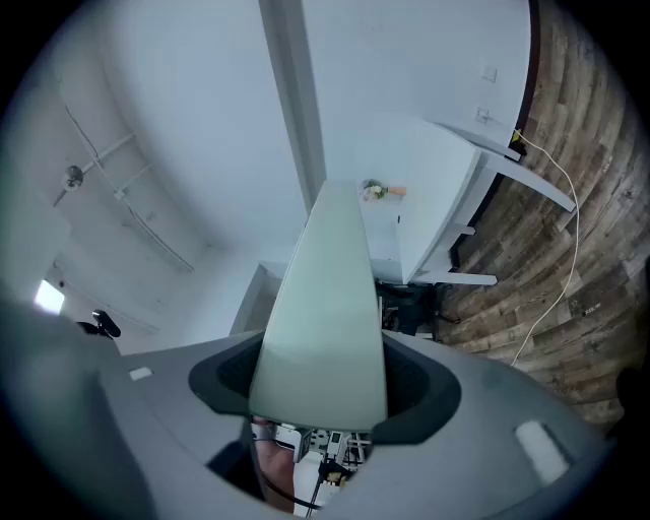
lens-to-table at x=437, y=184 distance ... 520 millimetres
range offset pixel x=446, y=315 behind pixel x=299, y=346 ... 1295 millimetres
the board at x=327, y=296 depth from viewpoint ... 112 millimetres
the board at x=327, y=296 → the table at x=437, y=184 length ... 705 millimetres
